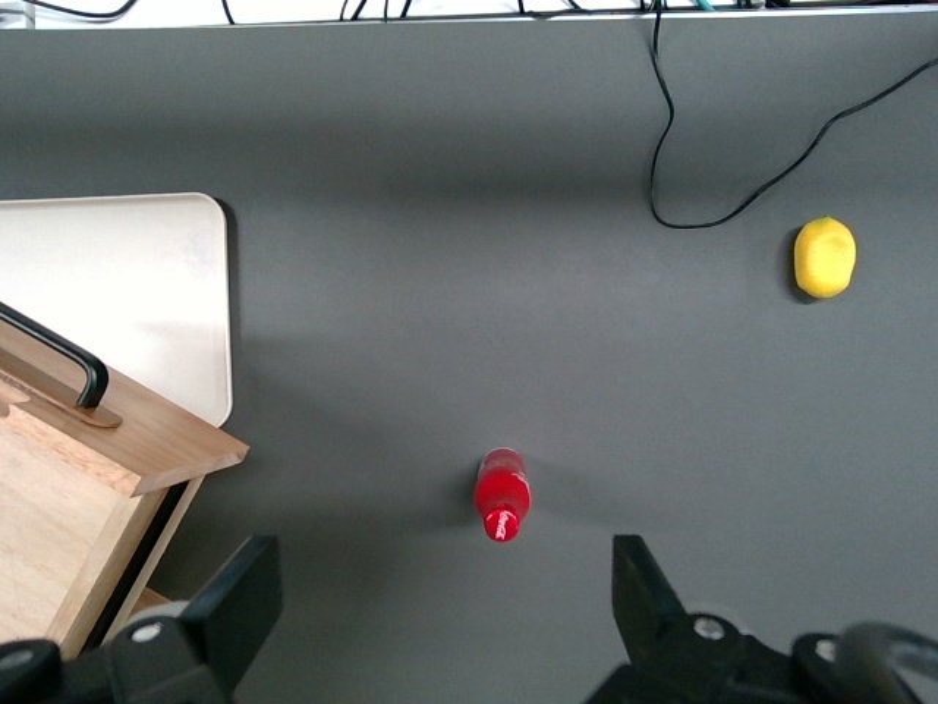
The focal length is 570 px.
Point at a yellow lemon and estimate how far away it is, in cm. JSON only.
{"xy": [824, 257], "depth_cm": 56.8}
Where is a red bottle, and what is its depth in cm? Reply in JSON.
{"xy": [501, 496], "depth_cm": 47.2}
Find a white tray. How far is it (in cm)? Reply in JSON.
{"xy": [134, 292], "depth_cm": 63.7}
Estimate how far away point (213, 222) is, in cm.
63.1
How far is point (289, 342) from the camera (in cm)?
63.2
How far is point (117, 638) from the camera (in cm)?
9.5
